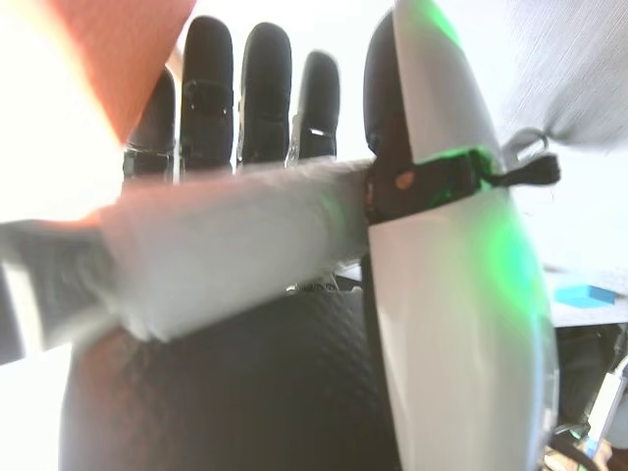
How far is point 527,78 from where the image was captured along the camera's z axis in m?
0.139

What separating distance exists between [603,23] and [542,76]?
29 millimetres

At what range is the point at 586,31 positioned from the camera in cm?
11.2

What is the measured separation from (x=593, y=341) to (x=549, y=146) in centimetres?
136.2

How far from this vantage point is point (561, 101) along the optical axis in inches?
5.66

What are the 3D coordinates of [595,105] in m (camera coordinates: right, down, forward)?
(0.132, -0.070, 0.139)

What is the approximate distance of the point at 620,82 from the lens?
4.90 inches

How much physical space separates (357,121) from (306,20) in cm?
7.2

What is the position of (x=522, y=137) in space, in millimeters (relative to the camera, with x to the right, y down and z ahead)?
(119, -66, 175)

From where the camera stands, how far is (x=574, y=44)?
4.63 inches

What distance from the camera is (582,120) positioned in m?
0.149

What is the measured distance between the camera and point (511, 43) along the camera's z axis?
0.414ft

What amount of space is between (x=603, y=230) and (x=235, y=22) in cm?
30.0

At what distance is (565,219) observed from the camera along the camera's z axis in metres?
0.240

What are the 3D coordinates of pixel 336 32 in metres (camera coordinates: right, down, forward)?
(0.010, -0.108, 0.149)

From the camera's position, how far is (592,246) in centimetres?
26.6

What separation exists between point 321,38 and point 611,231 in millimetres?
258
